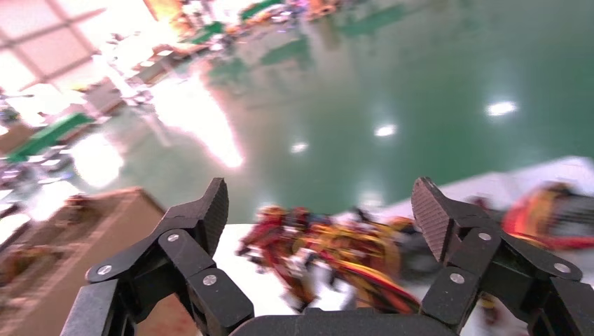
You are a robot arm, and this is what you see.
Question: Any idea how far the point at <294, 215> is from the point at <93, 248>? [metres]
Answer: About 0.301 m

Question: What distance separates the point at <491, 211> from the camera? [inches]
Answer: About 13.9 in

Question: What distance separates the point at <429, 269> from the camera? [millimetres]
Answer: About 388 mm

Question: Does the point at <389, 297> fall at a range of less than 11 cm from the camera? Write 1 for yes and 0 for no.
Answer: 0

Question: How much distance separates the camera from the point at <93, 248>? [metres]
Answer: About 0.443 m

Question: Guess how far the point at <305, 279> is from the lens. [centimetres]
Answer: About 37.4 cm

